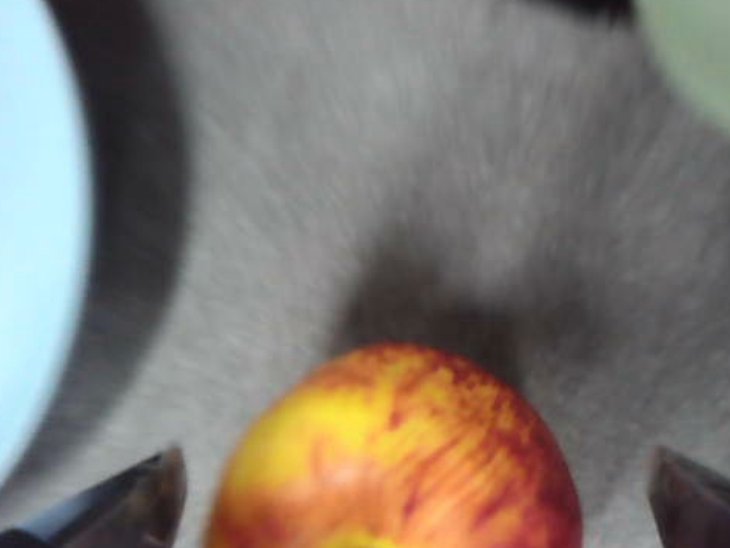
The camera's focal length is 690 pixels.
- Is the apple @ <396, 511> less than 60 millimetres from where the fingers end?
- yep
